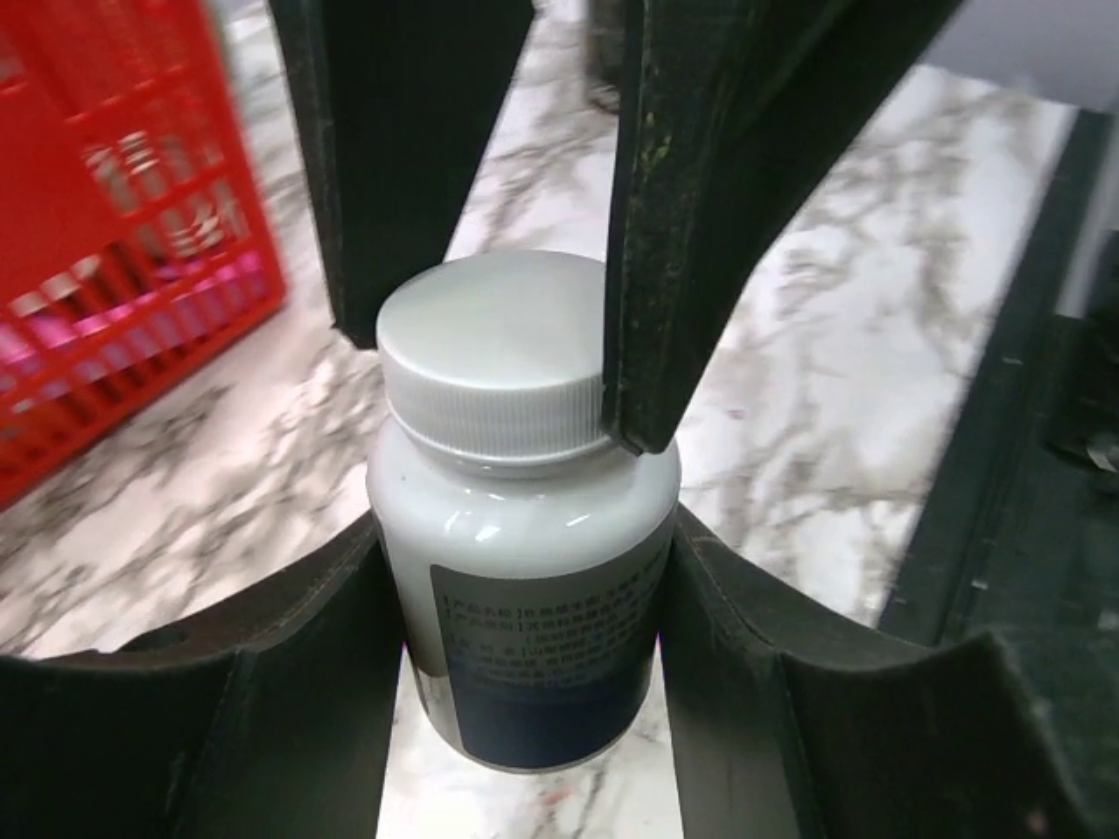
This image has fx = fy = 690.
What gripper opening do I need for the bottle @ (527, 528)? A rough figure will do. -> 5 cm
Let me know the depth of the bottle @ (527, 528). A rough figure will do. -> 9 cm
